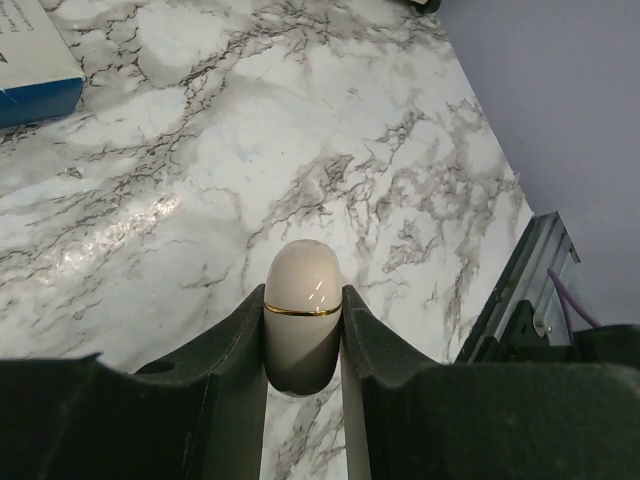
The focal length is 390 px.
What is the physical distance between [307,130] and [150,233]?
15.0 centimetres

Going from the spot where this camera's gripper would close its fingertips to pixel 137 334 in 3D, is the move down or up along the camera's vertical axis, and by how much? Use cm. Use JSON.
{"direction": "down", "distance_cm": 2.6}

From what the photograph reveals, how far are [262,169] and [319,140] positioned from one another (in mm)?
66

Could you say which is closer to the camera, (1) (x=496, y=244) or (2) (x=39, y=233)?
(2) (x=39, y=233)

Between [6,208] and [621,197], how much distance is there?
65.9 centimetres

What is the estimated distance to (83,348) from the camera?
7.03 inches

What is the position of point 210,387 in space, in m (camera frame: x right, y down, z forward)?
(-0.019, 0.024, 0.065)

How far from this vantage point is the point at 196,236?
0.226 meters

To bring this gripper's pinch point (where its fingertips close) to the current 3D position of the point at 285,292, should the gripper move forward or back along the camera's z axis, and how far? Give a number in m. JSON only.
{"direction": "back", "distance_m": 0.042}

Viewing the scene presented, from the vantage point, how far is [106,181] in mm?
202

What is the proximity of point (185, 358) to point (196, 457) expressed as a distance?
0.022 metres

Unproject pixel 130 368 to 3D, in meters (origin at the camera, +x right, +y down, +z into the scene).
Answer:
(-0.093, 0.060, 0.189)

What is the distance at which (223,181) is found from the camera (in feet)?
0.808

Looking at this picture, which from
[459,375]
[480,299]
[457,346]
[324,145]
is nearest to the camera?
[459,375]

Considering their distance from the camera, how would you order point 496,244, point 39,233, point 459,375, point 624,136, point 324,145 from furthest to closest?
point 624,136, point 496,244, point 324,145, point 39,233, point 459,375

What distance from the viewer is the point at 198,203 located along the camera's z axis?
232 millimetres

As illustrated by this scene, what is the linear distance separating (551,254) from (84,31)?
60.0 centimetres

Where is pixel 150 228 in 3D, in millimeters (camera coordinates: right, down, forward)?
(-93, -9, 211)

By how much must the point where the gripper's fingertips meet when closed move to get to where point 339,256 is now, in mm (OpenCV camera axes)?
(19, -10, 147)

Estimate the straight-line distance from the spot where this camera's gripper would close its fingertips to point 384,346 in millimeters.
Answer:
66

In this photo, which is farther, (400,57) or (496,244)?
(496,244)

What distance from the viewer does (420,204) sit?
0.383 metres

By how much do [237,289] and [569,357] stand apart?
1.032ft

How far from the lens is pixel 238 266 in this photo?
24.0 centimetres

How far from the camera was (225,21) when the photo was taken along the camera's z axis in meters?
0.277

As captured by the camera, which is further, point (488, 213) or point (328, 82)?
point (488, 213)

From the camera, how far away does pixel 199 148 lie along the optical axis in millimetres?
241
